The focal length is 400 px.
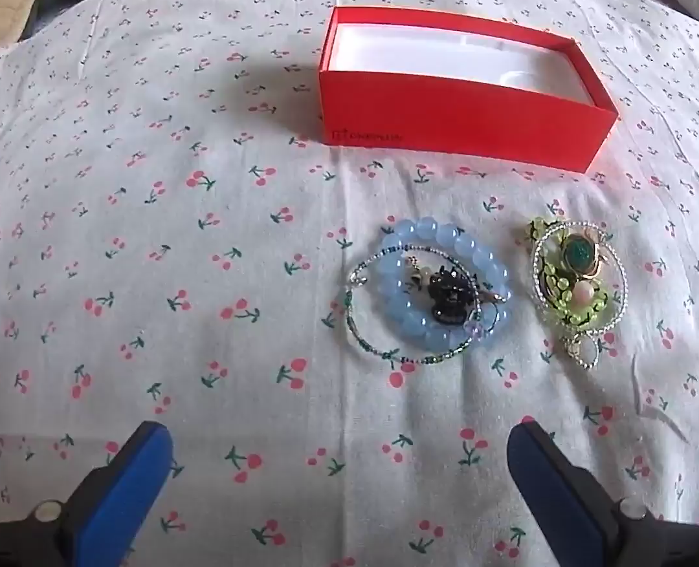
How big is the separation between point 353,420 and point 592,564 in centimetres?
10.9

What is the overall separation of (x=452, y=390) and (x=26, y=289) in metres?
0.248

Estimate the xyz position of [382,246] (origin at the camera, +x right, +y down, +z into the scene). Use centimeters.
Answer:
(1.6, -1.8, 19.5)

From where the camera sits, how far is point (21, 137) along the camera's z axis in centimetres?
28.5

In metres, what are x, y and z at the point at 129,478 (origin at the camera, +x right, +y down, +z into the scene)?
(-0.050, 0.044, 0.073)

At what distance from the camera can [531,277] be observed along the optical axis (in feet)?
0.607

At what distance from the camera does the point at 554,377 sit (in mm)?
159

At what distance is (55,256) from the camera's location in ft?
0.647

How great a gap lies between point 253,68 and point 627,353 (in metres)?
0.314

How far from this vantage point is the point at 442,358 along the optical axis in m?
0.163

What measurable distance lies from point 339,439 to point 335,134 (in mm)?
171

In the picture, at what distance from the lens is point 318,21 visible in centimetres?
31.8

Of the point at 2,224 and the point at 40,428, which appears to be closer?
the point at 40,428

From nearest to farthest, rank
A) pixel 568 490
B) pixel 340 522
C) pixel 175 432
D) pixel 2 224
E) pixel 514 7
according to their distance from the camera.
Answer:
pixel 568 490
pixel 340 522
pixel 175 432
pixel 2 224
pixel 514 7

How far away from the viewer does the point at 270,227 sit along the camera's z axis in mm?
198

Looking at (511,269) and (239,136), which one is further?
(239,136)

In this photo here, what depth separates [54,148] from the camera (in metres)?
0.256

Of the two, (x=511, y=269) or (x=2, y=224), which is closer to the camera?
(x=511, y=269)

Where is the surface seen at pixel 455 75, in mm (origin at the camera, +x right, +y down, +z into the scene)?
(67, -131, 221)

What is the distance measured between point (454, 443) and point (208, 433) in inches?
3.94

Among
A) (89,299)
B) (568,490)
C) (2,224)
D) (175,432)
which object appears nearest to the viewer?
(568,490)

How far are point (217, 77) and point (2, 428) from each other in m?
0.286

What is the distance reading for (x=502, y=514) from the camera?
0.414ft
